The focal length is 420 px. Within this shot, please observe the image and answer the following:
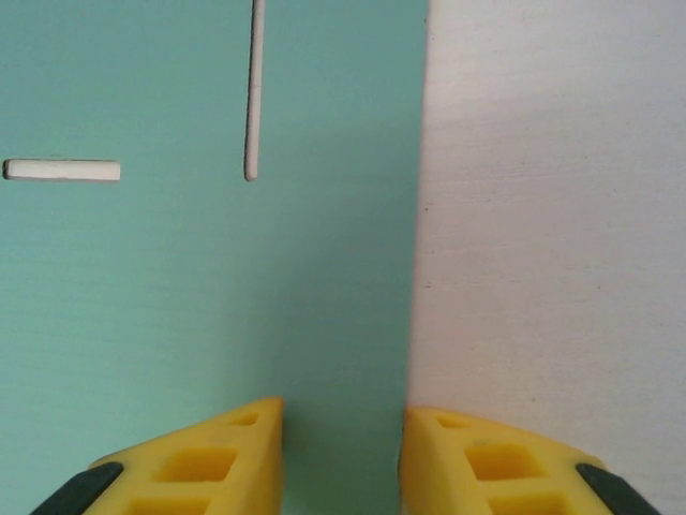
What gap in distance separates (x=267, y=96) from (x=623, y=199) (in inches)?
2.93

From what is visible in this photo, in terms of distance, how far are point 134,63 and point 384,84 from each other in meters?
0.059

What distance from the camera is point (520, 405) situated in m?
0.084

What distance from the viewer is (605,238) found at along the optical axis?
8.0 cm

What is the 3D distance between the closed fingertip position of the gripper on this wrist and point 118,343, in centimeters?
5.6

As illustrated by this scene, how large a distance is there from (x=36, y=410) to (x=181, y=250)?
5.4 centimetres

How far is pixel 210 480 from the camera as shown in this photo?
7.2 cm

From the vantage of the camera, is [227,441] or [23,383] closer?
[227,441]

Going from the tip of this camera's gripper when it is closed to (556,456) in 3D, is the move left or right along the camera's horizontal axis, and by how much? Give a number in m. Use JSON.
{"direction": "right", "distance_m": 0.033}

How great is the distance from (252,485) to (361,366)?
0.032 metres

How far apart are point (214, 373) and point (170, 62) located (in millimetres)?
71

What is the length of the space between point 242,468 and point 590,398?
66mm

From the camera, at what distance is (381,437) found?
0.086 m

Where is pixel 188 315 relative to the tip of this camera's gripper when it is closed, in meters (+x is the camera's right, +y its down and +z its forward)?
(-0.036, -0.022, 0.001)

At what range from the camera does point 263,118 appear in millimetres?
90

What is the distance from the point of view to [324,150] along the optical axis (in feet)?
0.286

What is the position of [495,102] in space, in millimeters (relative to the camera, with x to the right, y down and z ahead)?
(30, -31, 84)

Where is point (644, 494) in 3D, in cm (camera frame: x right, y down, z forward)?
(5.7, 4.5, 7.9)

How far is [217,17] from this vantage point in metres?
0.094

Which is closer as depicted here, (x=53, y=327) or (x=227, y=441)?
(x=227, y=441)

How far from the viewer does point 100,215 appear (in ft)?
0.322

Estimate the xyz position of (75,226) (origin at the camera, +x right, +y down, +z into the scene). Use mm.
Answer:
(-64, -7, 99)

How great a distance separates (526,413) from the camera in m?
0.083
